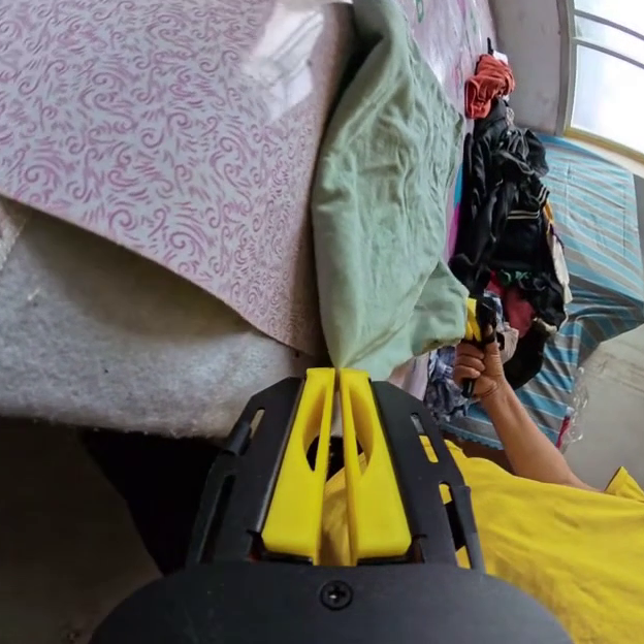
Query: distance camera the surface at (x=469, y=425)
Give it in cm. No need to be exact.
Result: around 140 centimetres
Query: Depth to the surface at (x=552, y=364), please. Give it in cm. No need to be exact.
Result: around 133 centimetres
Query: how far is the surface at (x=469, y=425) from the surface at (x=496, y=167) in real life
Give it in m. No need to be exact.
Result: around 1.27 metres
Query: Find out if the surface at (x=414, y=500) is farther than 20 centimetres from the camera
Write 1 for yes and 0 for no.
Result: 0
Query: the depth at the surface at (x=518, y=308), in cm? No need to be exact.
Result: around 107 centimetres
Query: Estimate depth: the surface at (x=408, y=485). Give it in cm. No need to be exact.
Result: around 7 centimetres
